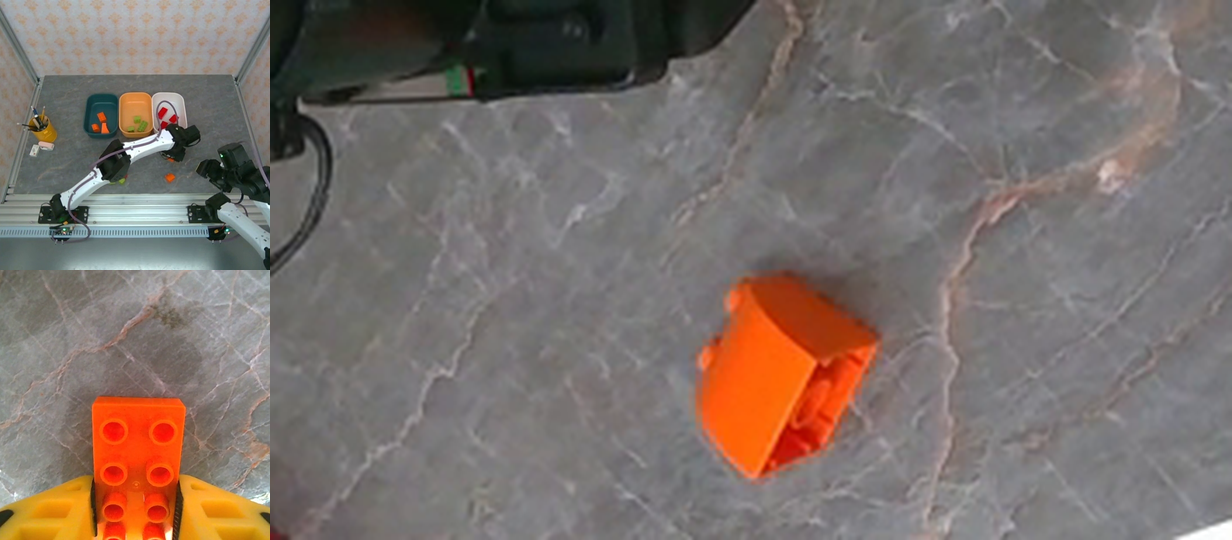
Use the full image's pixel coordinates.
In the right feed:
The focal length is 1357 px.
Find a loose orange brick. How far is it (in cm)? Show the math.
Location: (790, 372)
Edge pixels: (731, 460), (819, 292)
Apparent size = √((819 − 731)² + (460 − 292)²) = 190 px
Real size ≈ 4.2 cm
Depth = focal length × real size / apparent size = 1357 × 4.2 / 190 = 30.0 cm
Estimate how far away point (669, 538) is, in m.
0.34
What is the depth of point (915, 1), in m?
0.29
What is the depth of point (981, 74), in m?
0.28
